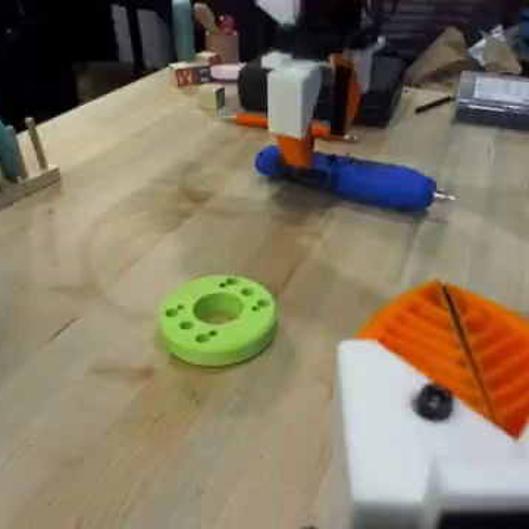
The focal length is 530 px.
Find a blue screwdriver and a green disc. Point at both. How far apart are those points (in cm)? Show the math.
Blue screwdriver: at (388, 185), depth ≈ 55.3 cm
Green disc: at (219, 310), depth ≈ 42.0 cm
Difference in the image plane ≈ 19.2 cm
Depth difference = 55.3 - 42.0 = 13.3 cm
Straight-line distance = √(difference in the image plane² + depth difference²) = √(19.2² + 13.3²) = 23.4 cm
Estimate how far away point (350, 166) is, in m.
0.571
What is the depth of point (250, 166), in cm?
65.4
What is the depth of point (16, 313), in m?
0.420
